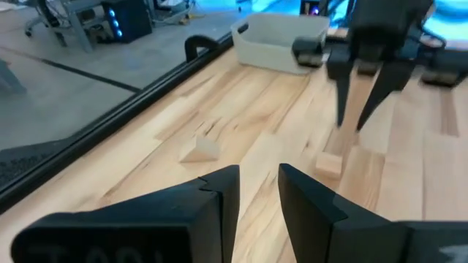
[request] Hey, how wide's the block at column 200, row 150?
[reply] ~37 millimetres
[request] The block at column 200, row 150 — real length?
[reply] ~56 millimetres
